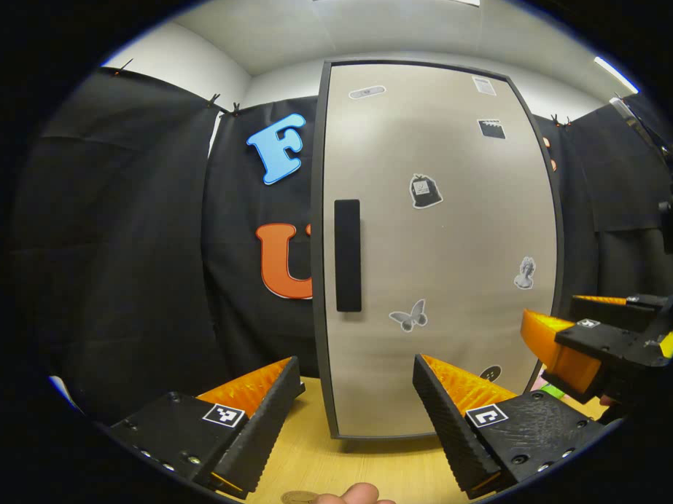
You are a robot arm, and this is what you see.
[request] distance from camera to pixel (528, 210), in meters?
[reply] 0.248 m
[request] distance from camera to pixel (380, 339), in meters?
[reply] 0.286 m
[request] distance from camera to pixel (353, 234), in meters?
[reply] 0.269 m
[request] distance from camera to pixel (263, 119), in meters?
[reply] 0.871 m
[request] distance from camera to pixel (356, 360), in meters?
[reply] 0.291 m
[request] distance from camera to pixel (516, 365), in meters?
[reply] 0.248 m
